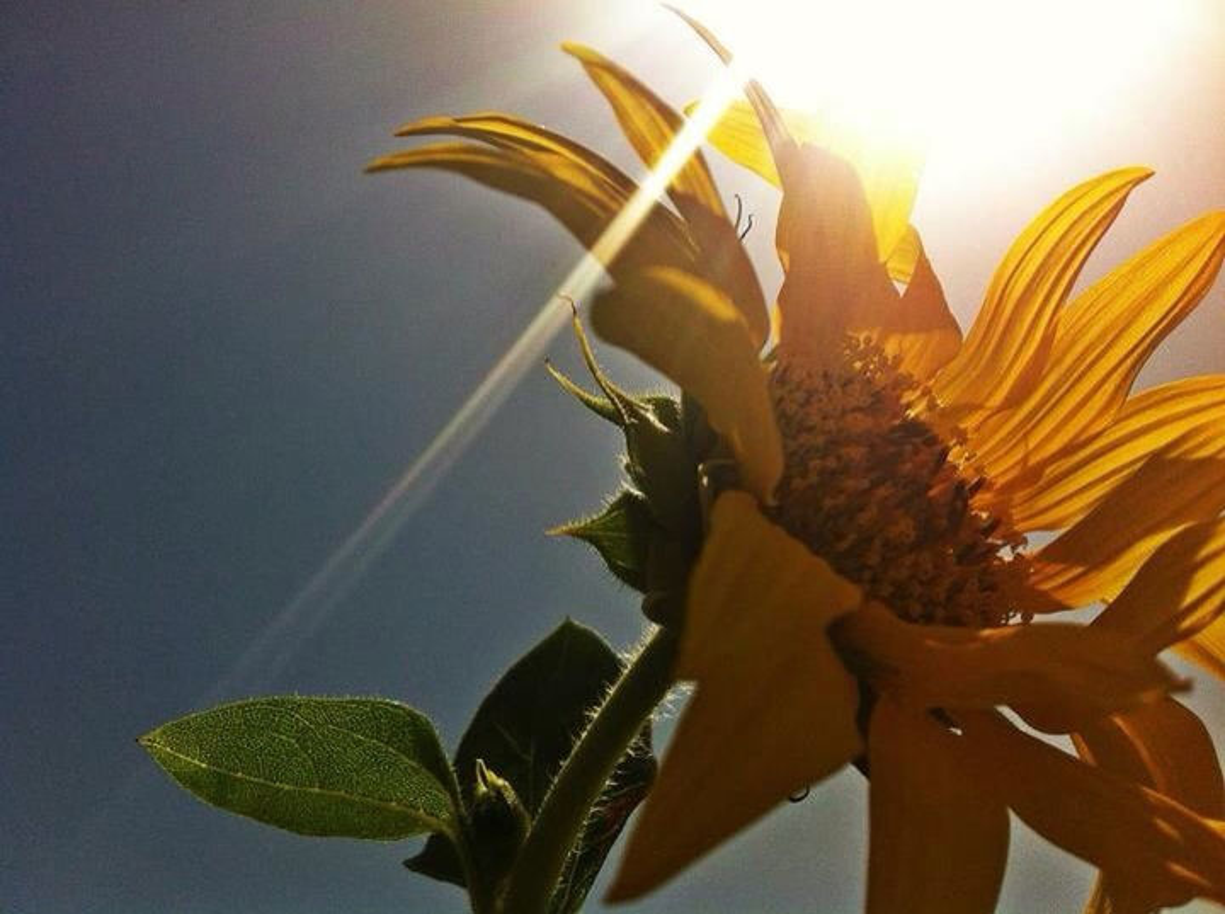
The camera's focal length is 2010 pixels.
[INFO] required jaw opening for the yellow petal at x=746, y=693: 1.6 centimeters
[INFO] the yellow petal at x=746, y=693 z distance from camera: 17.5 centimeters
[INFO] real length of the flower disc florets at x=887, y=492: 4.1 centimeters
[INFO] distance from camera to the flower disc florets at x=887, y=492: 24.7 centimeters
